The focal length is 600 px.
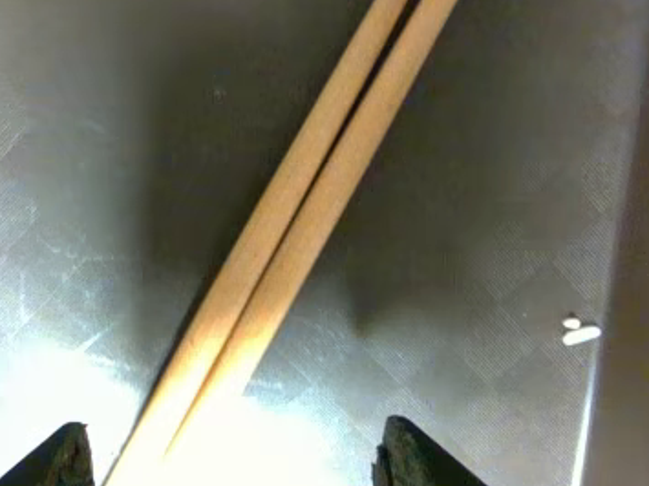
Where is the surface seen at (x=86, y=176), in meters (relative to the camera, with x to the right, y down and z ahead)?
(-0.045, -0.013, 0.108)

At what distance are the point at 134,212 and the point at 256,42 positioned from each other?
3.9 cm

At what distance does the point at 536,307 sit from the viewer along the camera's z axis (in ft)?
0.408

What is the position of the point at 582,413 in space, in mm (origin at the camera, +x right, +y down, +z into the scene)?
(51, 35, 130)

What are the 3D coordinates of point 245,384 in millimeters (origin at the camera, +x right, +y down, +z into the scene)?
(-16, 29, 118)

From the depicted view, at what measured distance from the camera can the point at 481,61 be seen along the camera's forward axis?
11.4cm

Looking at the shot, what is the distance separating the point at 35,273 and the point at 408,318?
0.244 feet

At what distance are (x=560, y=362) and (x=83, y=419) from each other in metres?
0.098

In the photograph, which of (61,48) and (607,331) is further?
(607,331)

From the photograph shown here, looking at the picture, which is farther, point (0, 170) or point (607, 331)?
point (607, 331)

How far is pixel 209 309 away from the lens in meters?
0.113

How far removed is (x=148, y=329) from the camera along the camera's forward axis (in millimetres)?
115

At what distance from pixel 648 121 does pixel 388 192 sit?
1.90 inches

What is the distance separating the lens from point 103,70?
105mm

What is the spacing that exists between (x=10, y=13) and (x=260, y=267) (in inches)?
2.57

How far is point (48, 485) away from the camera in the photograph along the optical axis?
2.61 inches

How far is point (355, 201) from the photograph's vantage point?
0.116 metres

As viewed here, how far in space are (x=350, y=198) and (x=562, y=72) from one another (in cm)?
4.4

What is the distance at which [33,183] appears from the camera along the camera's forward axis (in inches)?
4.20

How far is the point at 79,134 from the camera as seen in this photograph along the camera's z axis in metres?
0.106
